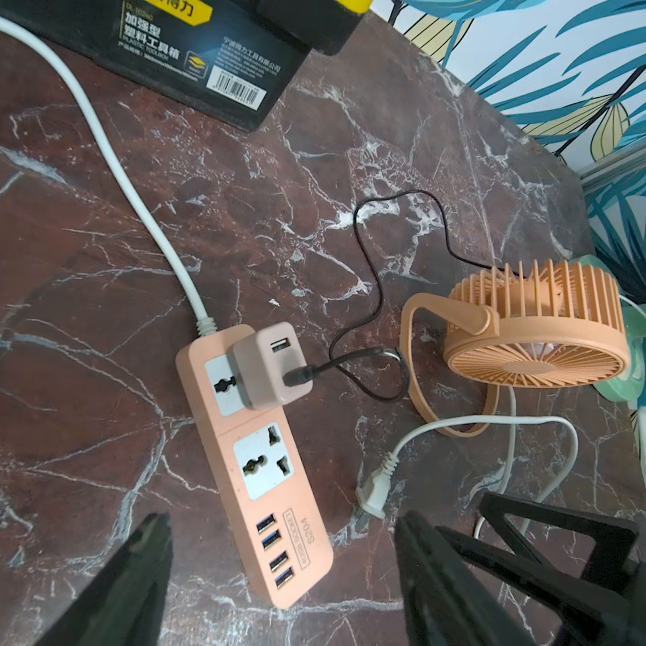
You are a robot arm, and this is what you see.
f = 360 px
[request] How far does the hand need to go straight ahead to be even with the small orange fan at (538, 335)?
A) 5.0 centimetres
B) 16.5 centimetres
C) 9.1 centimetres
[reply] B
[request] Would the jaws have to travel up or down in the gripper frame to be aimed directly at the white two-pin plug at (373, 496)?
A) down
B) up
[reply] A
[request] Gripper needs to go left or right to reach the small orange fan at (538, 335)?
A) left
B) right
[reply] B
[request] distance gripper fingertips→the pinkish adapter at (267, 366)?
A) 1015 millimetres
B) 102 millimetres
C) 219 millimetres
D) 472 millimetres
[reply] B
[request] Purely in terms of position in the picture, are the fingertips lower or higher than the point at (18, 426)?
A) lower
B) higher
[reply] A
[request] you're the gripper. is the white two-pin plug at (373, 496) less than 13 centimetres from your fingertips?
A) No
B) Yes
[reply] A
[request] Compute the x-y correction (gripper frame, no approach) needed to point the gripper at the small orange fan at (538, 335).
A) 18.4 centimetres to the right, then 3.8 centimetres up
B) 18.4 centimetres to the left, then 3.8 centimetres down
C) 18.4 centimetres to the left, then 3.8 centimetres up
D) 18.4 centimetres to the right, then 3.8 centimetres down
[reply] D
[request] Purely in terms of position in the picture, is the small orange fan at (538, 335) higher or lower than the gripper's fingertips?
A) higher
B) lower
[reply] A
